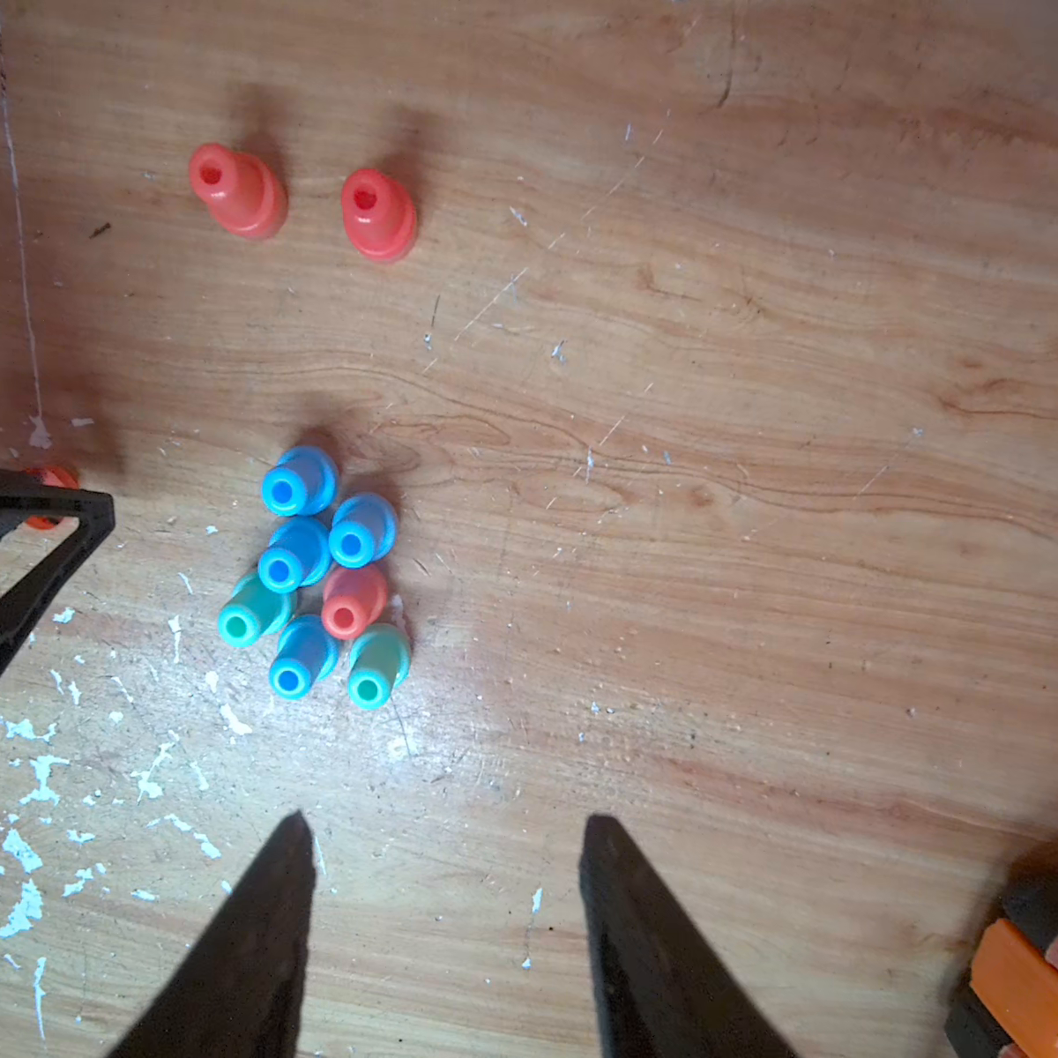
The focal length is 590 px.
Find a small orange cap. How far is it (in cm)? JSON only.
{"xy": [234, 182], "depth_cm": 19.7}
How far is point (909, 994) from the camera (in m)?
0.28
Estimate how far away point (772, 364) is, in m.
0.23
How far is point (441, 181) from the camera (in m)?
0.23
